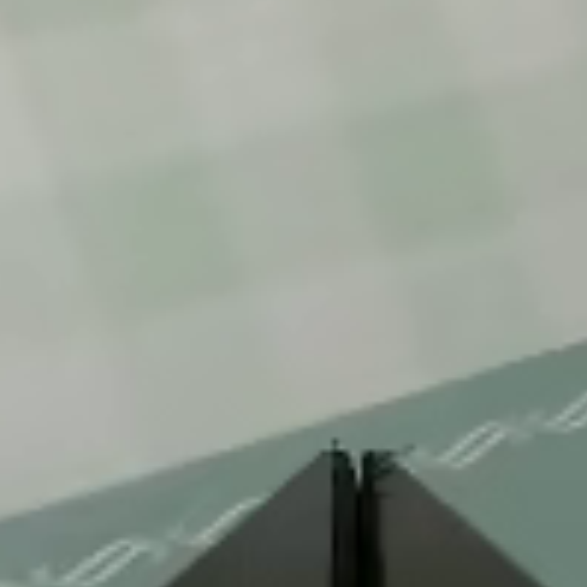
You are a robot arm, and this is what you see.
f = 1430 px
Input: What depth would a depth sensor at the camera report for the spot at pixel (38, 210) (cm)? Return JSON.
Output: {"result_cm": 34.9}
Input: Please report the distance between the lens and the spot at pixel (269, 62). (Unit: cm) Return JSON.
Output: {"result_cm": 36.7}
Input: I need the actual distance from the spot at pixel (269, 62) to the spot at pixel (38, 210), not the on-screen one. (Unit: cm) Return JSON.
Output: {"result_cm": 7.0}
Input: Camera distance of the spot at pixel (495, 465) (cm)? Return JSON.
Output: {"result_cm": 37.9}
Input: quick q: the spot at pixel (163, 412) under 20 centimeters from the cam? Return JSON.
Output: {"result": false}
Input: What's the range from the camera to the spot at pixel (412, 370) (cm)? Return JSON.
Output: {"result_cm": 37.4}
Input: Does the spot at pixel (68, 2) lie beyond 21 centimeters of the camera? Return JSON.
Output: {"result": true}
